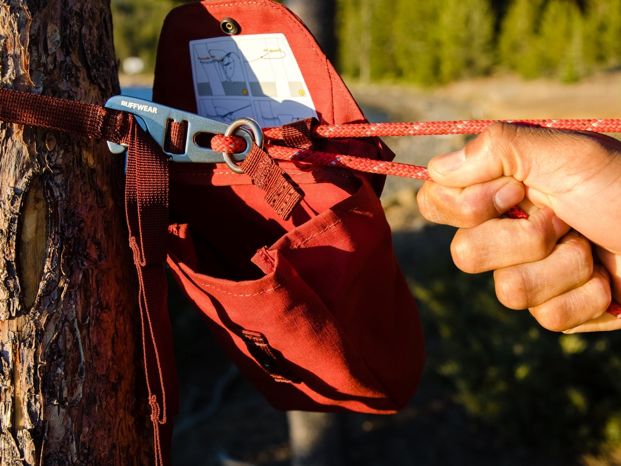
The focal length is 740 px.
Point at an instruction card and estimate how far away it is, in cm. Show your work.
Location: (248, 80)
Edge pixels: (190, 59), (312, 99)
Apparent size = √((312 - 190)² + (99 - 59)²) = 128 px
True size ≈ 6.7 cm
Depth = focal length · true size / apparent size = 740 · 6.7 / 128 = 38.7 cm
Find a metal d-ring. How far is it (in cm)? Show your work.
Location: (246, 135)
Edge pixels: (233, 170), (251, 118)
Apparent size = √((251 - 233)² + (170 - 118)²) = 55 px
True size ≈ 2.7 cm
Depth = focal length · true size / apparent size = 740 · 2.7 / 55 = 36.3 cm
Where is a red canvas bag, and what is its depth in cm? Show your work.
Location: (301, 260)
Edge pixels: (203, 4), (352, 408)
Apparent size = √((352 - 203)² + (408 - 4)²) = 431 px
True size ≈ 21.7 cm
Depth = focal length · true size / apparent size = 740 · 21.7 / 431 = 37.3 cm
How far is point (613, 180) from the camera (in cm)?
35.0
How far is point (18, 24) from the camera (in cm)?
32.2
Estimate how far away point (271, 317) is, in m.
0.346
